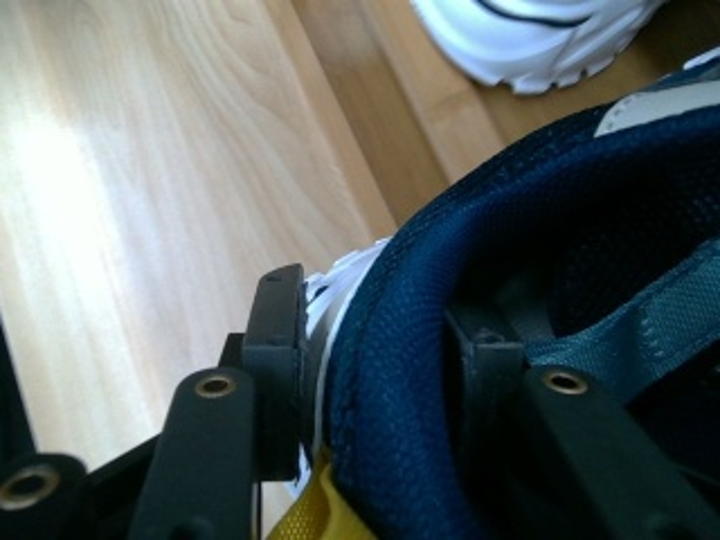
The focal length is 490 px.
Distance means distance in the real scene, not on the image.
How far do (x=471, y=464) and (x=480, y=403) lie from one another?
1.1 centimetres

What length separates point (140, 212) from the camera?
0.363m

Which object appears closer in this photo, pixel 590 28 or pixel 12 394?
pixel 590 28

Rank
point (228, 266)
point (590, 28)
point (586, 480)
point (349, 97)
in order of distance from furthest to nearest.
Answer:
point (349, 97) → point (228, 266) → point (590, 28) → point (586, 480)

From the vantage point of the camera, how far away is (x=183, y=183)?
37.0cm

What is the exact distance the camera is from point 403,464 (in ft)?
0.233

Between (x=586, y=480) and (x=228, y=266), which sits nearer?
(x=586, y=480)

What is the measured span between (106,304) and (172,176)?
11.0 centimetres

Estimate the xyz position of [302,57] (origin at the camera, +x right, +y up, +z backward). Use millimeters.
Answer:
(-47, 172, -391)

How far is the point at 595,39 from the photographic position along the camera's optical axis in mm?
171

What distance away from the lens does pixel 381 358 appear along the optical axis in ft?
0.255

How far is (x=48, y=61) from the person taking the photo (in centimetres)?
38.2

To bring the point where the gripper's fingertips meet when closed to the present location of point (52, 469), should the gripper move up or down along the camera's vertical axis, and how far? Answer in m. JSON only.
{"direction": "down", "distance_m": 0.018}

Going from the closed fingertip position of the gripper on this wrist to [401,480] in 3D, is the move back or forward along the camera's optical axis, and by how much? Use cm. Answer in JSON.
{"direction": "back", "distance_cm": 4.3}

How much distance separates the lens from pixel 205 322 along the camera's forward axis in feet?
1.152

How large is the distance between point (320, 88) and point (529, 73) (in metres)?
0.242

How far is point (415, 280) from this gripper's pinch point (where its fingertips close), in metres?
0.029

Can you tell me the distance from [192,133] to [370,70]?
151 millimetres

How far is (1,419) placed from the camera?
1.166 feet

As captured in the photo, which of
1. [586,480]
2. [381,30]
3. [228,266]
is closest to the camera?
[586,480]

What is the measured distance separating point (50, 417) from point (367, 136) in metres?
0.313

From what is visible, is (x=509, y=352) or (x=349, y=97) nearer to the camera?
(x=509, y=352)

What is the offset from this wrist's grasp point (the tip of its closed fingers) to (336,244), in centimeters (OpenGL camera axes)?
(-1.8, 2.6, -25.7)

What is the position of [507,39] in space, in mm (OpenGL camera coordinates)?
(48, 76, -166)

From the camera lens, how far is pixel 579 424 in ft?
0.215

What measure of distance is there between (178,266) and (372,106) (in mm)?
195

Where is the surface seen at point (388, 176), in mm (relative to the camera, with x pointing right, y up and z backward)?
(20, 71, -376)
